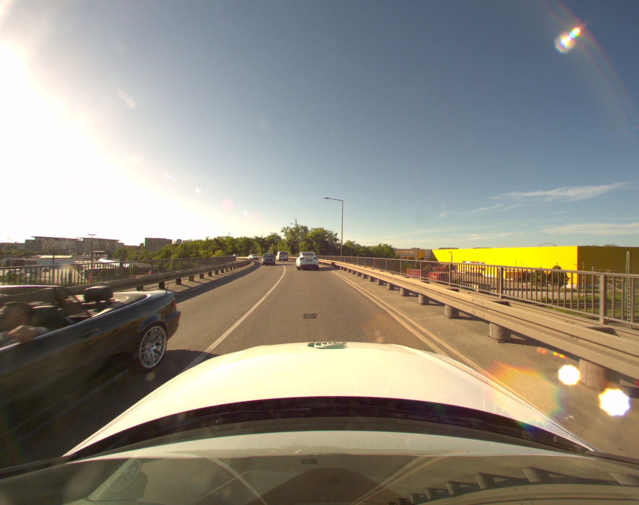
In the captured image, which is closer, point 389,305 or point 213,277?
point 389,305

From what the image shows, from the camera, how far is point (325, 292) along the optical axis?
9.06m

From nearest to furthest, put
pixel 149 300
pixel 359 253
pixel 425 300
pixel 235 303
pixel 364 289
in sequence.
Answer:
1. pixel 149 300
2. pixel 425 300
3. pixel 235 303
4. pixel 364 289
5. pixel 359 253

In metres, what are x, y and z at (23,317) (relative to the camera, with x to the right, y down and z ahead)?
(-3.89, 0.84, 3.09)

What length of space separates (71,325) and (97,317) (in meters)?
0.73

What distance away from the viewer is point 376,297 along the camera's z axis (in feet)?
25.6

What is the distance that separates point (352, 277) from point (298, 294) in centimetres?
540

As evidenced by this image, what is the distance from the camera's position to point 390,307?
6393 mm

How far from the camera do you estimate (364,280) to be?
11.8 m

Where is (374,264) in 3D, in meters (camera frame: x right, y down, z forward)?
(4.19, 1.07, 19.87)

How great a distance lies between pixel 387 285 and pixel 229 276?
446 inches

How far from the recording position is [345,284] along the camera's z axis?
11169mm

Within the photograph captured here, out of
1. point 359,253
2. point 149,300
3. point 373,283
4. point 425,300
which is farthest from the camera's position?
point 359,253

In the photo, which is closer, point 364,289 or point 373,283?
point 364,289

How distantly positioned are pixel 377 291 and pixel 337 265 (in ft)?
44.5

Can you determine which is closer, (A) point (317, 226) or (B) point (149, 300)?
(B) point (149, 300)

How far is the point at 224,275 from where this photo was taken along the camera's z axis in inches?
654

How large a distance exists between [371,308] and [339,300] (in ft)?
4.79

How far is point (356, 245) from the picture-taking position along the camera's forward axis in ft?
260

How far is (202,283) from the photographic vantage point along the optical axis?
12300 millimetres

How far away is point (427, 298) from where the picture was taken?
640cm

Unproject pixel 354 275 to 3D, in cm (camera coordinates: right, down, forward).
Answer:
(185, 146, 1454)

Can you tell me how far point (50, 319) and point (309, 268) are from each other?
19.3m
